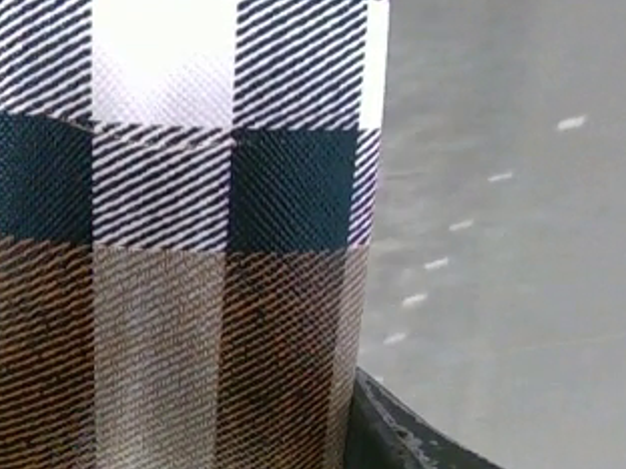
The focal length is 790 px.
The spot at (163, 461) is at a depth of 113 millimetres.
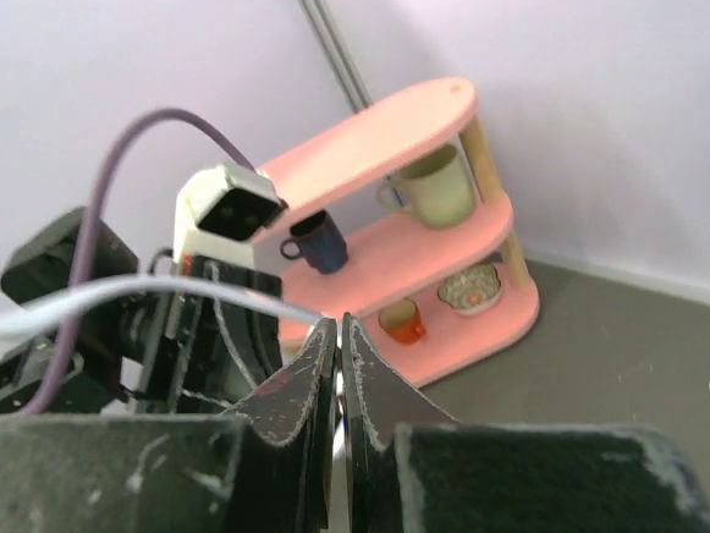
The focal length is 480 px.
The spot at (490, 311) is at a depth of 731 millimetres.
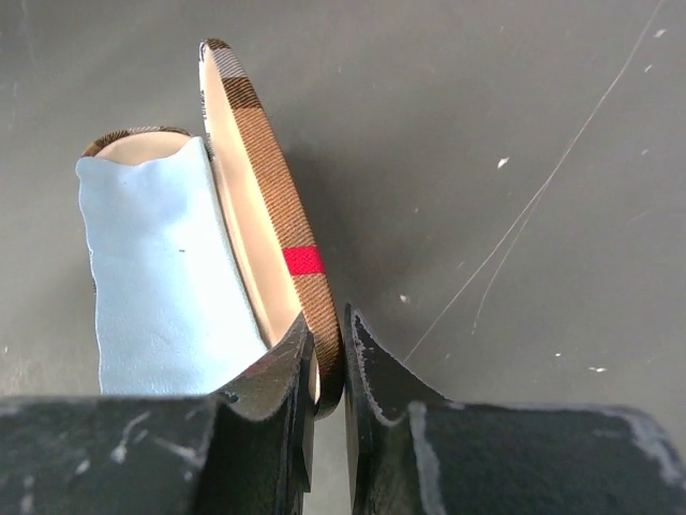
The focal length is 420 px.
The spot at (194, 276) is at a depth of 187 millimetres.
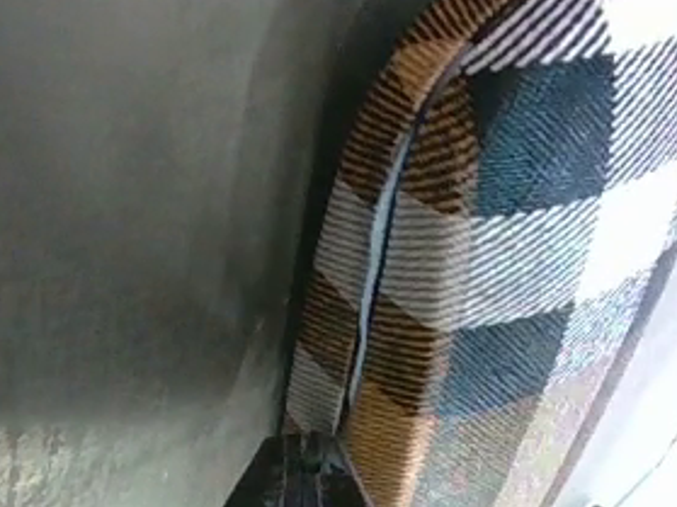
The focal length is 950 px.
The spot at (49, 134) is at a depth of 90 millimetres.
